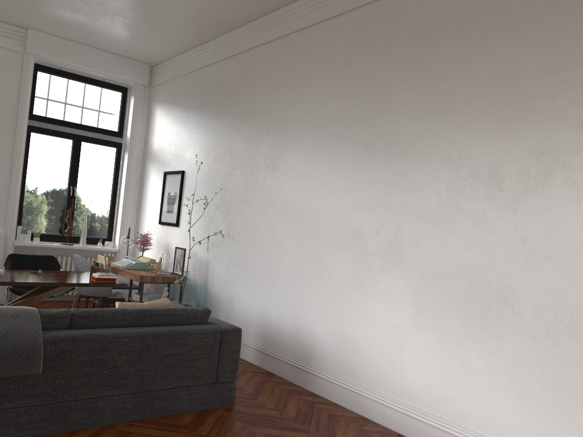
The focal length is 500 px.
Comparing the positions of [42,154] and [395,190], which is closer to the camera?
[395,190]

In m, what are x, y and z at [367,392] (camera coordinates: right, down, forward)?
(0.64, 1.37, 4.26)

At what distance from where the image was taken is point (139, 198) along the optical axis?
27.8 feet

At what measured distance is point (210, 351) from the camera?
403 cm

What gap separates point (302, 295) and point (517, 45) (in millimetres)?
2865

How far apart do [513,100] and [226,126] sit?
382cm

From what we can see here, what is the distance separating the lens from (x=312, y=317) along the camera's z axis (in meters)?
4.89

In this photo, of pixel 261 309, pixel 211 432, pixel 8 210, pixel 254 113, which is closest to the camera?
pixel 211 432

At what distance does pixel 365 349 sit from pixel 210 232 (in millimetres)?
2950

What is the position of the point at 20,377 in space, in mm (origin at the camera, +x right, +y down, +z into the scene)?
(-1706, 931, 3173)

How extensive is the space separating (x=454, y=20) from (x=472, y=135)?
96cm

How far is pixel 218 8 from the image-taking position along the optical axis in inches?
232

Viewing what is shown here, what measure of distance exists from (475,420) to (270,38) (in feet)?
14.8

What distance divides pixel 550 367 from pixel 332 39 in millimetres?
3539

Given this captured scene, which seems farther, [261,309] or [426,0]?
[261,309]

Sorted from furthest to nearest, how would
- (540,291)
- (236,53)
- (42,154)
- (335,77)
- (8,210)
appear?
(42,154)
(8,210)
(236,53)
(335,77)
(540,291)

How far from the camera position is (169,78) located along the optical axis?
790cm

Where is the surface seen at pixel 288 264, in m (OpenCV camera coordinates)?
(-0.03, 0.37, 5.25)

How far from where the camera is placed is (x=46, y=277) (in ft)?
17.1

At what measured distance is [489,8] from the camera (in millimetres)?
3689

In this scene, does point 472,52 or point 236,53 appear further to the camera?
point 236,53

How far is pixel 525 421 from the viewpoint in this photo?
3.24 meters

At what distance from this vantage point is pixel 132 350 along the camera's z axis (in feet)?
11.9
